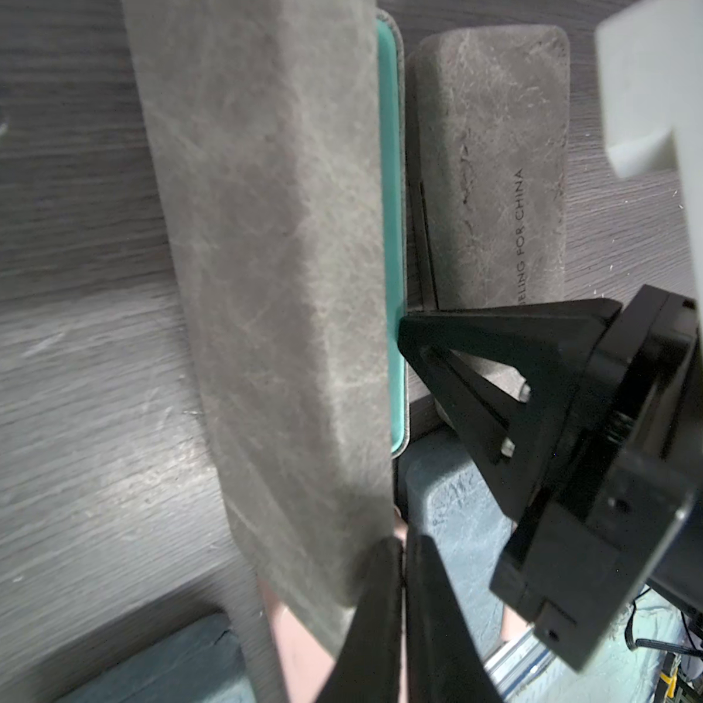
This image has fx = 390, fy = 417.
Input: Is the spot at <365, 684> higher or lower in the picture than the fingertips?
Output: lower
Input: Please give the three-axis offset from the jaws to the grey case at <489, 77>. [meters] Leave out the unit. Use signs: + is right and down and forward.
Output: (0.031, -0.103, 0.094)
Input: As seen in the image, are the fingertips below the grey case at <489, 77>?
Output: yes
